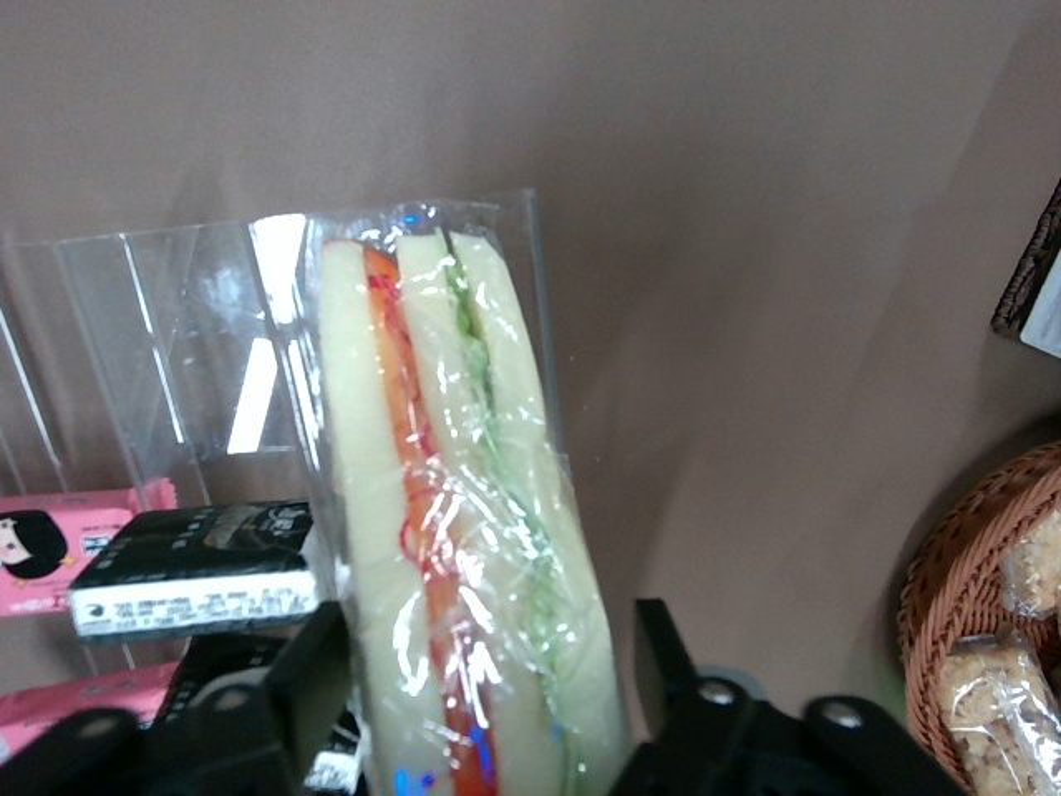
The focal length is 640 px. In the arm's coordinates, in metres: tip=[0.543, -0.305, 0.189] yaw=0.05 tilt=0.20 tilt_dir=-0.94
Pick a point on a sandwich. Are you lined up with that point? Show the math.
Sandwich: pixel (484, 639)
Spot straight below the gripper: (497, 618)
Offset right in the image: about -0.004 m
Offset up in the image: about 0.018 m, after correcting for the viewing angle (in raw pixels, the point is below the landing spot)
Image right, in the arm's axes = (cos(yaw), sin(yaw)) = (cos(0.05), sin(0.05)) = (0.999, 0.050)
Image up, in the arm's axes = (-sin(yaw), cos(yaw)) = (-0.050, 0.999)
Move = offset right * image right + offset up * image up = -0.004 * (0.999, 0.050) + 0.018 * (-0.050, 0.999) = (-0.005, 0.018) m
New position = tip + move = (0.543, -0.305) + (-0.005, 0.018) = (0.538, -0.287) m
Distance to move = sqrt((-0.005)^2 + 0.018^2) = 0.019 m
Lined up (within 0.02 m)? 0.019 < 0.02, so yes
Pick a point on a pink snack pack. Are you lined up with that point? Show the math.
Pink snack pack: pixel (53, 534)
Spot straight below the gripper: (497, 618)
Offset right in the image: about -0.183 m
Offset up in the image: about -0.033 m, after correcting for the viewing angle (in raw pixels, the point is above the landing spot)
Image right, in the arm's axes = (cos(yaw), sin(yaw)) = (cos(0.05), sin(0.05)) = (0.999, 0.050)
Image up, in the arm's axes = (-sin(yaw), cos(yaw)) = (-0.050, 0.999)
Move = offset right * image right + offset up * image up = -0.183 * (0.999, 0.050) + (-0.033) * (-0.050, 0.999) = (-0.181, -0.042) m
New position = tip + move = (0.543, -0.305) + (-0.181, -0.042) = (0.362, -0.347) m
Distance to move = sqrt((-0.181)^2 + (-0.042)^2) = 0.186 m
Lined up (within 0.02 m)? 0.186 >= 0.02, so no
